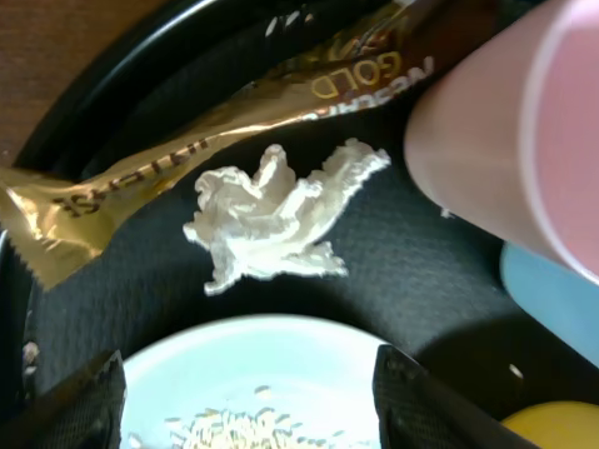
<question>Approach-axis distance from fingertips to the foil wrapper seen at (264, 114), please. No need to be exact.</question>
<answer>around 5 cm</answer>
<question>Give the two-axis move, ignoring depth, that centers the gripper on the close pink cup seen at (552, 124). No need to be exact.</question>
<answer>right by 6 cm, up by 5 cm</answer>
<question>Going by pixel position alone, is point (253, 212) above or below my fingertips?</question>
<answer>above</answer>
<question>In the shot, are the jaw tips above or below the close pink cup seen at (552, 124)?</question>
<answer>below</answer>
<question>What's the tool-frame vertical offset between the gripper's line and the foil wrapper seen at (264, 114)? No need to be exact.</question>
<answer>up by 5 cm</answer>
